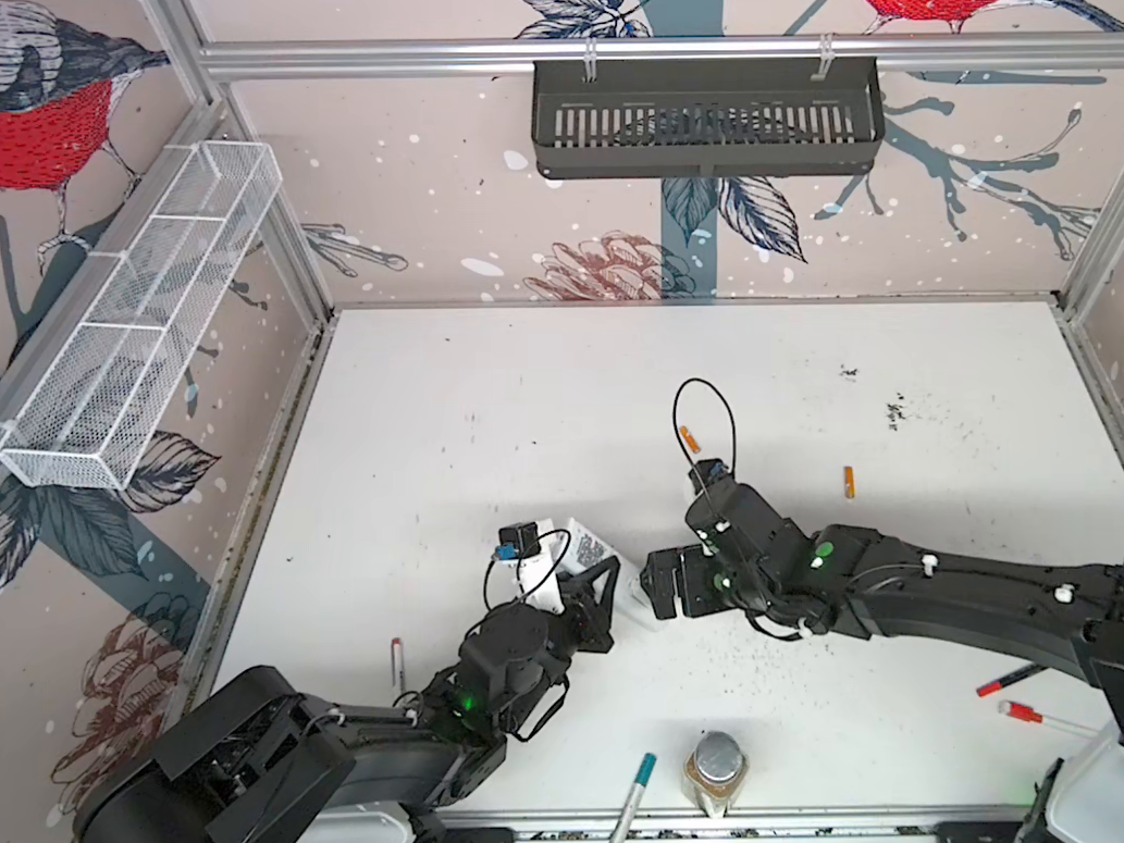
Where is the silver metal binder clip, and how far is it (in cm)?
(717, 764), 70.7 cm
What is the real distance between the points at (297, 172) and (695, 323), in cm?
61.9
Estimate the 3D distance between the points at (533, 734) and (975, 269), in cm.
93.5
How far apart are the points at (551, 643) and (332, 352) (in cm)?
67.7
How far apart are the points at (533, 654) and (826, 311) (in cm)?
79.0
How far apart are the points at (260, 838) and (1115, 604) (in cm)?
51.1
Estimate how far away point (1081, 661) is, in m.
0.479
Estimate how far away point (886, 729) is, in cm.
83.6
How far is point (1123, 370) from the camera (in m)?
1.157
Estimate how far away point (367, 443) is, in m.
1.095
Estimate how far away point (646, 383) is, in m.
1.140
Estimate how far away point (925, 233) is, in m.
1.207
